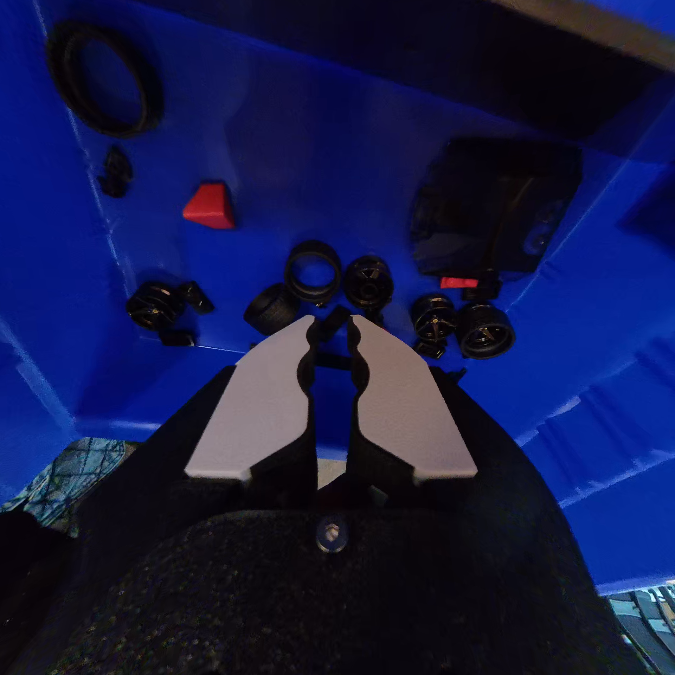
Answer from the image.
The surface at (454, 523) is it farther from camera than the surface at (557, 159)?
no
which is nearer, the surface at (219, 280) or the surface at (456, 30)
the surface at (456, 30)
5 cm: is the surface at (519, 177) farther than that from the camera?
yes
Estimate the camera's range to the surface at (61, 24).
7.1 cm
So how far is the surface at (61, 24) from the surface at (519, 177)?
13.3 cm
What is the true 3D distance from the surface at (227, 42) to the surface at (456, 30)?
6.4 cm
